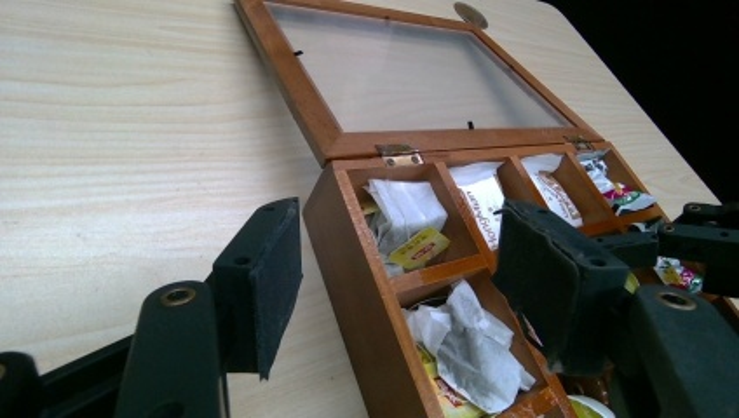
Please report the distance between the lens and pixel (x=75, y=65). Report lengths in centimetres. 20.9 centimetres
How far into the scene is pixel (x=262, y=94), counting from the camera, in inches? 10.0 inches
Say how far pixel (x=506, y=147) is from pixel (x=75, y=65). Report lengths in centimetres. 26.1 centimetres
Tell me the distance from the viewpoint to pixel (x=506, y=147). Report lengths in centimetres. 25.0 centimetres
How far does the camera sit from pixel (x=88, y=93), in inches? 8.0 inches
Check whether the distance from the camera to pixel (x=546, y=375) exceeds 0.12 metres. Yes
